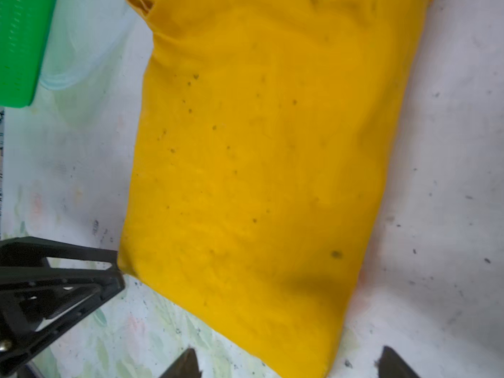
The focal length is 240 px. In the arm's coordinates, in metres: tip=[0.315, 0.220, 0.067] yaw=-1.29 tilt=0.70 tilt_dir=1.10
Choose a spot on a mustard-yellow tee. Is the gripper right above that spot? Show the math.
Mustard-yellow tee: at (277, 77)
Going straight down, the gripper lands at: (316, 331)
Offset right in the picture ~ -0.024 m
Offset up in the picture ~ 0.125 m
Picture right, in the arm's axes = (cos(yaw), sin(yaw)) = (cos(-1.29), sin(-1.29)) = (0.277, -0.961)
Picture up, in the arm's axes = (-sin(yaw), cos(yaw)) = (0.961, 0.277)
Move = offset right * picture right + offset up * picture up = -0.024 * (0.277, -0.961) + 0.125 * (0.961, 0.277) = (0.113, 0.058) m
Goal = tip + move = (0.315, 0.220) + (0.113, 0.058) = (0.428, 0.278) m
Distance to move = sqrt(0.113**2 + 0.058**2) = 0.127 m
Lined up (within 0.02 m)? 0.127 >= 0.02, so no
